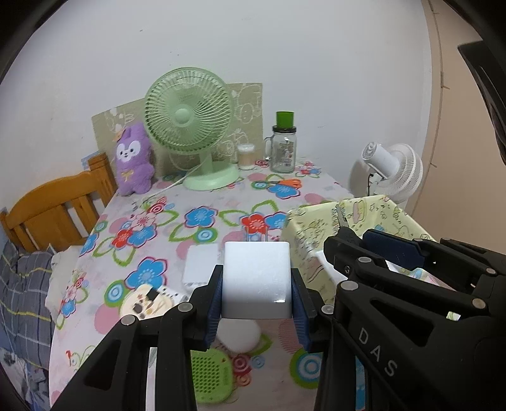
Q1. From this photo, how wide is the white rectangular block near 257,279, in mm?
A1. ~36 mm

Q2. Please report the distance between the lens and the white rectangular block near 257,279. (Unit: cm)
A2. ~10.1 cm

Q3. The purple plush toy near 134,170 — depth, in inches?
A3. ~19.0 in

